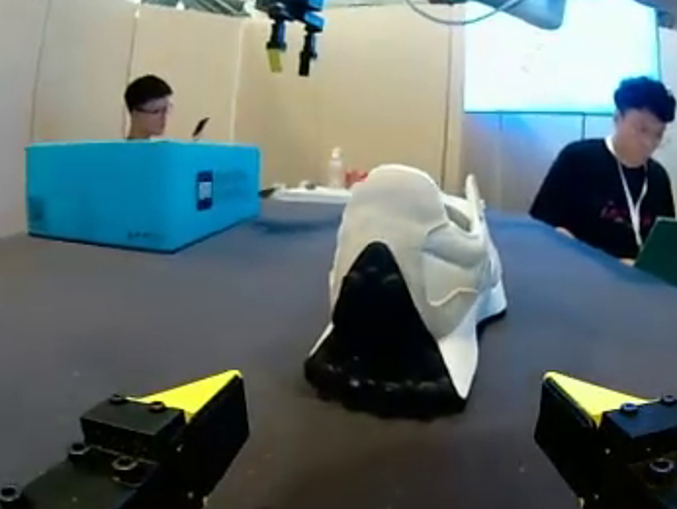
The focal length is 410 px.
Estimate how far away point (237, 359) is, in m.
0.24
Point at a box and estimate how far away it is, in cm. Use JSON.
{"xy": [135, 194], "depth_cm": 45.1}
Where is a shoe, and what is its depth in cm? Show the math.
Location: (419, 277)
Opposite edges: (385, 413), (441, 193)
Size in the image = sqrt((441 - 385)^2 + (413 - 193)^2) = 227 px
Real size ≈ 11.4 cm
Depth = focal length * real size / size in the image = 410 * 11.4 / 227 = 20.6 cm
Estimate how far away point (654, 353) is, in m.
0.26
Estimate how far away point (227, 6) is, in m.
5.27
